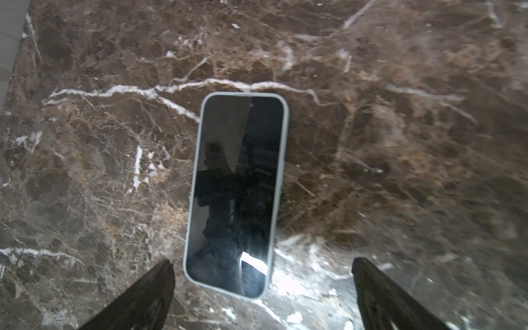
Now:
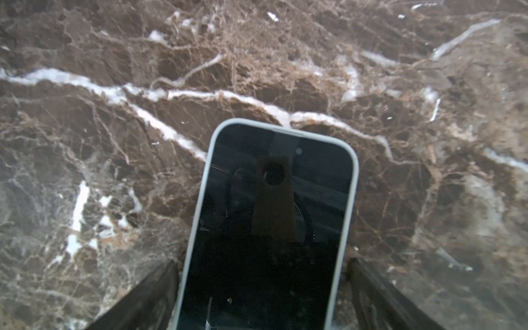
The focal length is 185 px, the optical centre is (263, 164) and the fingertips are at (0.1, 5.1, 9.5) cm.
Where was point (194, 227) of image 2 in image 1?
[195, 164]
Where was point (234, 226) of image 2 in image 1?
[219, 160]
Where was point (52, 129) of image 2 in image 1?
[121, 118]
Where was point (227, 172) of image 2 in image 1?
[212, 126]
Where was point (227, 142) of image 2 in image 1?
[211, 108]
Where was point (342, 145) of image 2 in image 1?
[276, 96]
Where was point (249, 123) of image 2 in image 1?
[222, 94]
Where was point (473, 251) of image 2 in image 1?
[382, 158]
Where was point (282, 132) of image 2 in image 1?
[241, 95]
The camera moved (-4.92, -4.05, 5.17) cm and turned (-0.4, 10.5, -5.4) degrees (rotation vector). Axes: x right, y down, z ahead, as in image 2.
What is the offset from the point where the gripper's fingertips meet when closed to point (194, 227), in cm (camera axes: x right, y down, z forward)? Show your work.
Match in image 1: (195, 164)
Lens distortion: small
Without the rotation = (195, 164) rotated by (0.4, -10.5, 5.4) degrees = (154, 154)
Disparity in y = 154 − 227 = -73 px
Pixels from centre = 154 − 164 = -10 px
Depth = (focal length × move down − pixels from centre × move ahead) / disparity = (185 × (-4.05) − (-10) × 5.17) / (-73) = (-749.25 − (-51.7)) / (-73) = -697.55 / (-73) = 9.6 cm
Right of the camera ≈ -3.5 cm
Down from the camera ≈ 3.1 cm
Offset = (right, down, depth) − fingertips = (-3.5, 3.1, 9.6) − (0.1, 5.1, 9.5) = (-3.6, -2.0, 0.1) cm
If I closed now, would that point be between the fingertips? maybe
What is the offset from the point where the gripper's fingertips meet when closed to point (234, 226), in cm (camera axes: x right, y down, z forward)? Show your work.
Match in image 1: (219, 160)
Lens distortion: small
Without the rotation = (219, 160) rotated by (0.4, -10.5, 5.4) degrees = (182, 152)
Disparity in y = 152 − 226 = -74 px
Pixels from centre = 152 − 164 = -12 px
Depth = (focal length × move down − pixels from centre × move ahead) / disparity = (185 × (-4.05) − (-12) × 5.17) / (-74) = (-749.25 − (-62.04)) / (-74) = -687.21 / (-74) = 9.3 cm
Right of the camera ≈ -1.5 cm
Down from the camera ≈ 2.9 cm
Offset = (right, down, depth) − fingertips = (-1.5, 2.9, 9.3) − (0.1, 5.1, 9.5) = (-1.6, -2.2, -0.2) cm
If I closed now, would that point be between the fingertips? no
